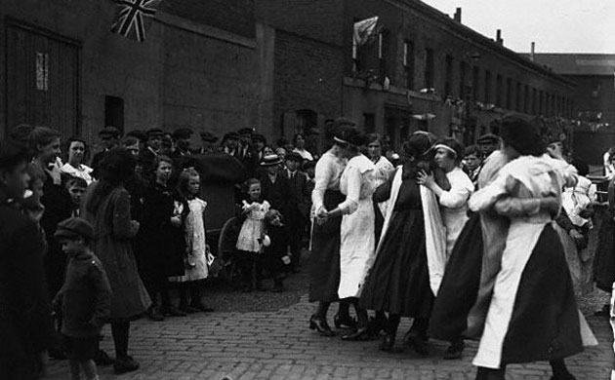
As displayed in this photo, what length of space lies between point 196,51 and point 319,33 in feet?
32.1

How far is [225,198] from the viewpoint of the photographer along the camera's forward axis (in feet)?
36.6

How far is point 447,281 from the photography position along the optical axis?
6.01 m

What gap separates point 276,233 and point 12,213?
7.23 m

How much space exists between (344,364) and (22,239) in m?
3.77

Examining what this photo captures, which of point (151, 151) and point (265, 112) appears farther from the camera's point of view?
point (265, 112)

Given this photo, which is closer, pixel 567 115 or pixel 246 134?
pixel 246 134

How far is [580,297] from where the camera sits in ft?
33.8

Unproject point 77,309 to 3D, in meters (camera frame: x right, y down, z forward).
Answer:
(-1.57, 0.81, 6.16)

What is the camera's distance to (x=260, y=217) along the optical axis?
10.9 m

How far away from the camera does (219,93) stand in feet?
63.8

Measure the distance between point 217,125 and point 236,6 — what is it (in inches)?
119

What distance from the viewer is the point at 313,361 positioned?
7.24 m

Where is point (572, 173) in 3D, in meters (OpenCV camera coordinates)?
(2.55, -0.15, 8.69)

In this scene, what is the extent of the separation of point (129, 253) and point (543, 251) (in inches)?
124

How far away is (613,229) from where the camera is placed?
946 cm

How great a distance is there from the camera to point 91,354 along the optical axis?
6.10 m

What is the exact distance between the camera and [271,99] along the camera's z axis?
22281mm

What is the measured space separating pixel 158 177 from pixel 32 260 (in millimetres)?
4945

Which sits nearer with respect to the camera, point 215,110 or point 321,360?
point 321,360

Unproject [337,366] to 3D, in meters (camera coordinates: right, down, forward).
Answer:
(0.23, 1.39, 7.09)

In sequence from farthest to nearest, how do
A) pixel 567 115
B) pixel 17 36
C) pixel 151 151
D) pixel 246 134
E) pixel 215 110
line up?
pixel 567 115 > pixel 215 110 > pixel 246 134 > pixel 17 36 > pixel 151 151

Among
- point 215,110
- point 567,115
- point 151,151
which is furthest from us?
point 567,115
